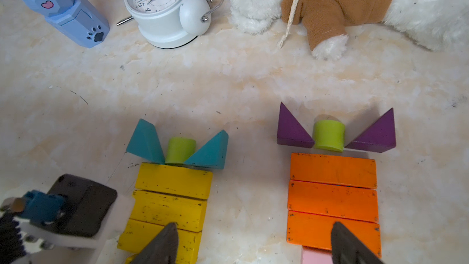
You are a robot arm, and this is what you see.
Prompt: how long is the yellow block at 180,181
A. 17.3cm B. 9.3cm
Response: B

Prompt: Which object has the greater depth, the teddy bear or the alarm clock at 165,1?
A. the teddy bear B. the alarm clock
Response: B

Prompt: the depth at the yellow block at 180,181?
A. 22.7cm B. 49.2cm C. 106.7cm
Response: A

